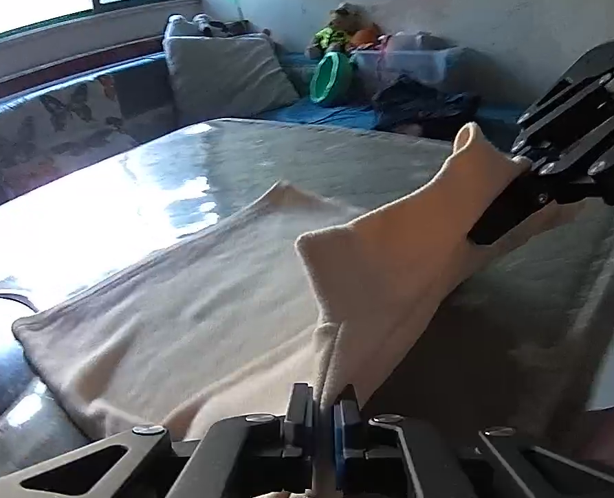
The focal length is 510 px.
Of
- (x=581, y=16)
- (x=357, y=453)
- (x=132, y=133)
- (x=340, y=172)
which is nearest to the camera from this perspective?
(x=357, y=453)

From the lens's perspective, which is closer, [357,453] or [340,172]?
[357,453]

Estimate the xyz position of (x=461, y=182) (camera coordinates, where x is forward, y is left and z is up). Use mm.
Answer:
(213, -66, 29)

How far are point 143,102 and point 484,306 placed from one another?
2168 mm

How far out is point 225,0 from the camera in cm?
290.7

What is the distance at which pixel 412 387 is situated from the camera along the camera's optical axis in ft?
0.83

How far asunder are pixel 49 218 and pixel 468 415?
518 millimetres

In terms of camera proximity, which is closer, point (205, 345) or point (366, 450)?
point (366, 450)

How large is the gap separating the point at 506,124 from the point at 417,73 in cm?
45.8

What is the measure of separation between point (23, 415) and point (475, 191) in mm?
280

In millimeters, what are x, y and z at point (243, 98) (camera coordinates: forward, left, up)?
(2339, 304, 713)

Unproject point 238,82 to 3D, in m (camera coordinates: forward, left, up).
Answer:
(2.337, 0.329, 0.794)

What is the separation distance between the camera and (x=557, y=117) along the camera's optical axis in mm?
233

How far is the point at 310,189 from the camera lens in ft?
1.70

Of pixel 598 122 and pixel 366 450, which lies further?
pixel 598 122

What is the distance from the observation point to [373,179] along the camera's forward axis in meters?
0.53

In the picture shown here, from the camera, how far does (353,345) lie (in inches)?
6.85

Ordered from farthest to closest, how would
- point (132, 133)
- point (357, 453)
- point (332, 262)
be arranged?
1. point (132, 133)
2. point (332, 262)
3. point (357, 453)

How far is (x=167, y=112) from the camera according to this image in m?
2.27

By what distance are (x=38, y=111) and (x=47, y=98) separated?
65 mm

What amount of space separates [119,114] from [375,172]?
1.83 meters

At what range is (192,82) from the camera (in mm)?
2251

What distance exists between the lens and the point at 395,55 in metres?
1.99
